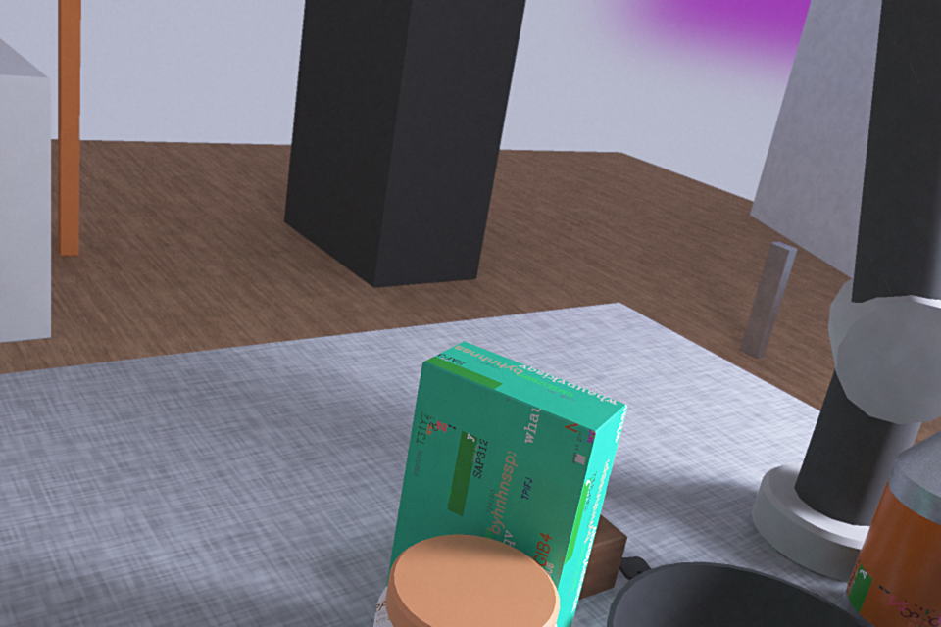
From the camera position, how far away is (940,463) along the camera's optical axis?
1.757 ft

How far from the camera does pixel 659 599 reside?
1.666 ft

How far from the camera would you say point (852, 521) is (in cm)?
63.8

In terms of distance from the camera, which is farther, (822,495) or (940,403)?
(822,495)

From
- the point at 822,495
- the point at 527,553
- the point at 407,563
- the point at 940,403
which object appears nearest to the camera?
the point at 407,563

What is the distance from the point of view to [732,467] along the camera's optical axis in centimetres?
76.3

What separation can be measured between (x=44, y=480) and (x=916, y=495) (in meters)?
0.54

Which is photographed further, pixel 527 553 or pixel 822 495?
pixel 822 495

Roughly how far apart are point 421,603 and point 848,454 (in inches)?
14.75

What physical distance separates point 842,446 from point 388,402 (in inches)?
13.97

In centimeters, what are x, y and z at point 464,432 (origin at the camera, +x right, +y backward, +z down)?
(-0.3, -43.1, 5.6)

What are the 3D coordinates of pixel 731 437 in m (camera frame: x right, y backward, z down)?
(0.233, -0.816, 0.111)

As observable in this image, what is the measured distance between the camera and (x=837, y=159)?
4.61 meters

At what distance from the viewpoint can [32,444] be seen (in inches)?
24.65

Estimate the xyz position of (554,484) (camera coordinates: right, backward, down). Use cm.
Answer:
(3.8, -41.2, 7.7)

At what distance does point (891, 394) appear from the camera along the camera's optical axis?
0.59 metres

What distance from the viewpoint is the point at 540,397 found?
418 mm

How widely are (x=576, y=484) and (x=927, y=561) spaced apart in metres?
0.27

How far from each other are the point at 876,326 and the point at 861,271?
0.141ft

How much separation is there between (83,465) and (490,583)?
13.57 inches

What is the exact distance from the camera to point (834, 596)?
0.62m

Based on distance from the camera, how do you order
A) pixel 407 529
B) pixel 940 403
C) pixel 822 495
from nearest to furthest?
pixel 407 529, pixel 940 403, pixel 822 495

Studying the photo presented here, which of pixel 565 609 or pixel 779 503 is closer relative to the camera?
pixel 565 609
